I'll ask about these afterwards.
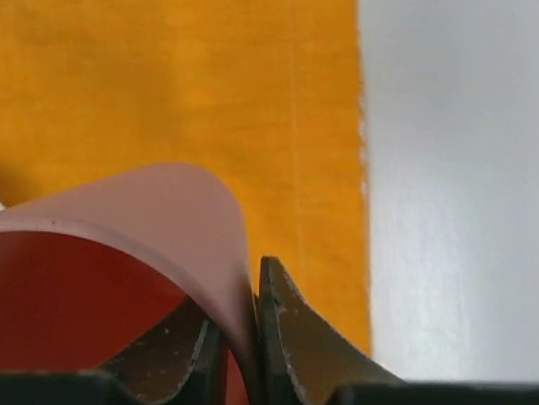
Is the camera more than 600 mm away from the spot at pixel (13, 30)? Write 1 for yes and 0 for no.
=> 0
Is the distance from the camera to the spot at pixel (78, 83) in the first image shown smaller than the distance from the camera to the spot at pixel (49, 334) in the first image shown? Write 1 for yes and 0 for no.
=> 0
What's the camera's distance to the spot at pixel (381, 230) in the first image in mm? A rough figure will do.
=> 401
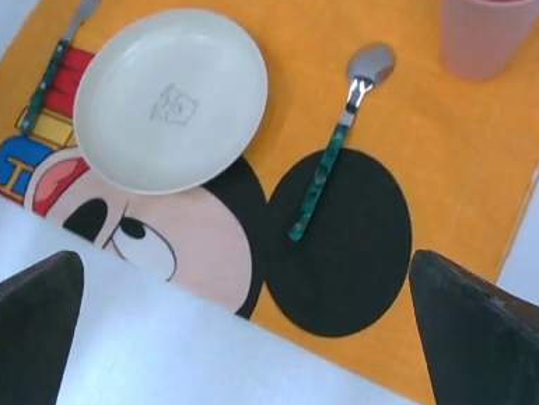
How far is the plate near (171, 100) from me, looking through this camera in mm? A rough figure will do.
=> 549
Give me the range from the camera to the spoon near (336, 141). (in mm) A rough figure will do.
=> 499
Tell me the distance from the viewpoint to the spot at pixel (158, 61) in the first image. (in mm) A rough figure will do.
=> 388
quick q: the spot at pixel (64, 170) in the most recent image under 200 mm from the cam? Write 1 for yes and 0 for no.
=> 0
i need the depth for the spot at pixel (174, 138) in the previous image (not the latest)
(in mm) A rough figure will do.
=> 393
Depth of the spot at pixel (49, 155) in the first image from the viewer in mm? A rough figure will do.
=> 397
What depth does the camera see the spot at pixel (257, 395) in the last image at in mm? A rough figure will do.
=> 453
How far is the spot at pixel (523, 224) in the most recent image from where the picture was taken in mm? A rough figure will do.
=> 455
